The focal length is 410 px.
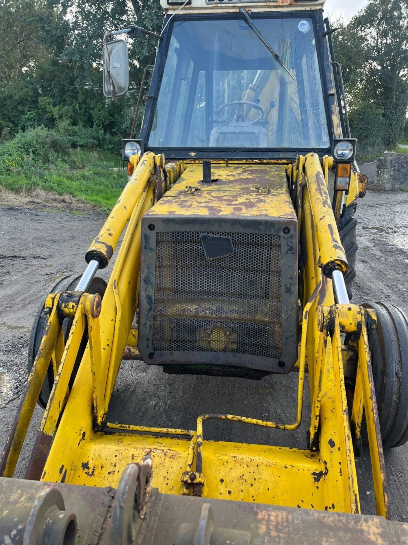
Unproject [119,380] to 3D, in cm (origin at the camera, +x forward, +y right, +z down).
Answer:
(350, -72, 92)

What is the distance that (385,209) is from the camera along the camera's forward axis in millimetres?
11706

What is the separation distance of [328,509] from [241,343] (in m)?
1.00

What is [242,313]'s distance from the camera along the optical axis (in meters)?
2.39

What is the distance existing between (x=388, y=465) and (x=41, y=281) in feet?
15.5

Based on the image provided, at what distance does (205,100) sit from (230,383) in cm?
256

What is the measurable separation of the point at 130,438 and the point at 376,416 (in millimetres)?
1142

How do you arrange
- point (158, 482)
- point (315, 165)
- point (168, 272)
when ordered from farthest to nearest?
point (315, 165) > point (168, 272) > point (158, 482)

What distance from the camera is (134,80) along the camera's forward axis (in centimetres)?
1681

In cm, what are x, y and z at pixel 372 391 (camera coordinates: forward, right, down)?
(169, 69, 49)

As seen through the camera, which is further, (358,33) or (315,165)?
(358,33)

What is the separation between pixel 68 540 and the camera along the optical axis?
101 cm

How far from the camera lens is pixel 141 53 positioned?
1412 centimetres

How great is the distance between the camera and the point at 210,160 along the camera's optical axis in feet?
11.5

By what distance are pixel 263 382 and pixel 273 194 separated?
5.43ft

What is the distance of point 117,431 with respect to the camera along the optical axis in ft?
6.97

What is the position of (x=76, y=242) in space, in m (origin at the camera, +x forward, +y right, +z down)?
(7.82, -2.43, -0.58)

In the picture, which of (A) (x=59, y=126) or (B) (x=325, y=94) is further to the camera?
(A) (x=59, y=126)

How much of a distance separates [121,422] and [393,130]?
23.9 m

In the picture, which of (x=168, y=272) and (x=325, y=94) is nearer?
(x=168, y=272)

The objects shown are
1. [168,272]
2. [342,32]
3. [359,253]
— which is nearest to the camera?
[168,272]

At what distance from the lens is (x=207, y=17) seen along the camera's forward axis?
11.7 feet

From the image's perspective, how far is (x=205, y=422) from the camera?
9.78 feet
